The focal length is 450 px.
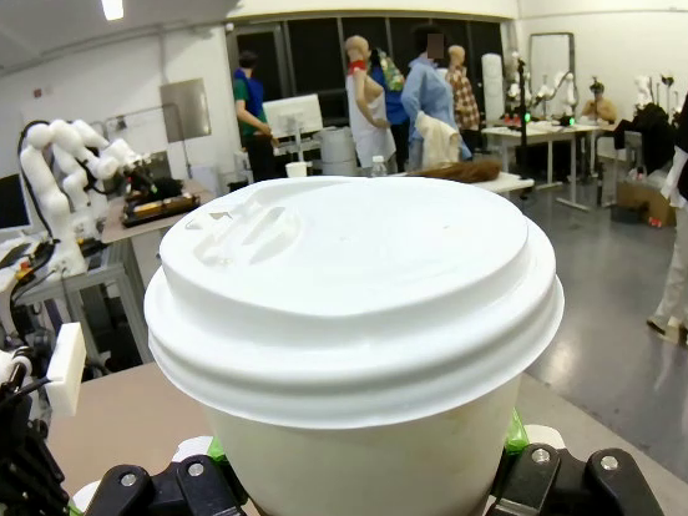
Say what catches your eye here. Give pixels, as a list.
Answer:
- cup (355, 342)

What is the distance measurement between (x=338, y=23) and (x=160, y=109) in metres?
2.857

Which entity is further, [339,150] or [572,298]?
[339,150]

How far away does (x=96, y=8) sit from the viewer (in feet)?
11.163

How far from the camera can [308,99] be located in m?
4.788

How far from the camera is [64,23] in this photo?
3476mm

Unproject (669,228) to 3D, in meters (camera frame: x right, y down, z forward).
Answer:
(3.110, -0.312, 3.545)

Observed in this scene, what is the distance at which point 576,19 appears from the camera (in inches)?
218.72

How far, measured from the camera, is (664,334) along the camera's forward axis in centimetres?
210.8

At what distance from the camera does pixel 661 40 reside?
4494mm

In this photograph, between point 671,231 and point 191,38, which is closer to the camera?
point 671,231

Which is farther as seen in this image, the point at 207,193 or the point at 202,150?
the point at 202,150

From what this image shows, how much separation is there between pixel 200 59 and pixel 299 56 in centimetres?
141.3

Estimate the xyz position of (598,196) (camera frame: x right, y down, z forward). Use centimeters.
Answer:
(269.9, -67.6, 426.9)

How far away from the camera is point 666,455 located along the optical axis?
136.3cm

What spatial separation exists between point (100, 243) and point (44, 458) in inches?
89.21

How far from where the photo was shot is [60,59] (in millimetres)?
4627

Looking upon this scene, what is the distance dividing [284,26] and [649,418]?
619.4 cm
